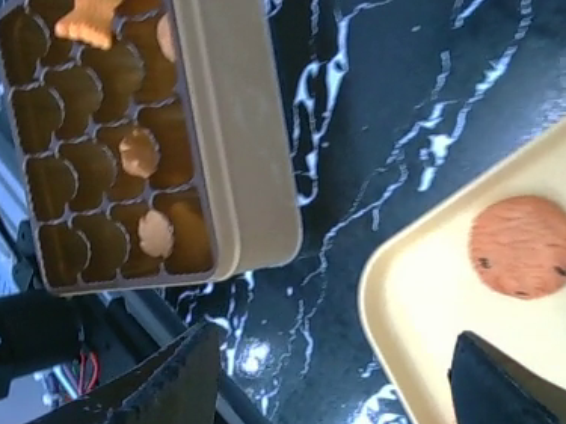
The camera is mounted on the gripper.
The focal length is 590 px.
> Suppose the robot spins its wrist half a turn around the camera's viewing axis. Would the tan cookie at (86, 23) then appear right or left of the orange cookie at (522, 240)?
right
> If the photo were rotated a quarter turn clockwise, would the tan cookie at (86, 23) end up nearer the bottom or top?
top
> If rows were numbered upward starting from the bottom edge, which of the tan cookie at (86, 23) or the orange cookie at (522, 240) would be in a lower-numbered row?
the orange cookie
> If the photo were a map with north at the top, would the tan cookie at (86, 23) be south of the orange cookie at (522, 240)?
no
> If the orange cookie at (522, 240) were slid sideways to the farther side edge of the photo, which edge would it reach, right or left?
left
